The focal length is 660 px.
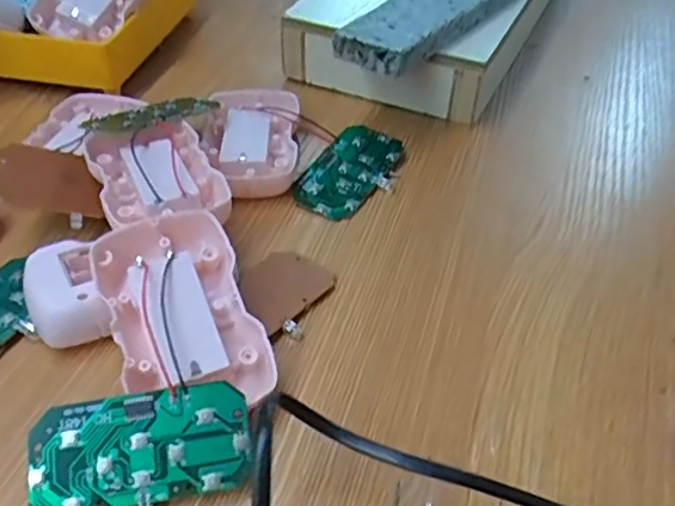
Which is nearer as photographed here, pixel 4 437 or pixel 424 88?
pixel 4 437

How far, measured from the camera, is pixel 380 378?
0.903ft

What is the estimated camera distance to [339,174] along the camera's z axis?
1.198 feet

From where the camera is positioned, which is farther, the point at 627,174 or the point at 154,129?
the point at 627,174

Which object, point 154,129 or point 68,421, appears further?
point 154,129

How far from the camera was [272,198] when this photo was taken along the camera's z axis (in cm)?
35.6

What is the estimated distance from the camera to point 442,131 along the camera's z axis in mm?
413

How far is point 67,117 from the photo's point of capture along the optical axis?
39.2 cm

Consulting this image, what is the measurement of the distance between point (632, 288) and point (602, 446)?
0.095m

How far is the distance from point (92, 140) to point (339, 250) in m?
0.136

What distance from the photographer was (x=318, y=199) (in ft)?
1.157

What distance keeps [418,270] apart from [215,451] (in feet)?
0.447

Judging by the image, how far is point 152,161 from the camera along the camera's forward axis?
0.317 m

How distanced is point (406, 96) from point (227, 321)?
8.25 inches

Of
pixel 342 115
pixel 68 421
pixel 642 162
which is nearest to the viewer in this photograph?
pixel 68 421

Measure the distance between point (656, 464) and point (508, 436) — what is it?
0.172ft

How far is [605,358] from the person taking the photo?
0.280 meters

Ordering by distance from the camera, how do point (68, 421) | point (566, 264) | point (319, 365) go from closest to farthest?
point (68, 421), point (319, 365), point (566, 264)

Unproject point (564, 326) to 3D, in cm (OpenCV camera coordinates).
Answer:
(10.1, 3.3, 29.4)

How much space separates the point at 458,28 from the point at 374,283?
6.95 inches

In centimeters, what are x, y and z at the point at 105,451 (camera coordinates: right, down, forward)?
(-8.0, 6.8, 22.8)

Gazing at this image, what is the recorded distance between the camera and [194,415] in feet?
0.772

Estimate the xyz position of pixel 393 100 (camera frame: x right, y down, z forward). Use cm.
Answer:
(3.6, -9.6, 42.1)
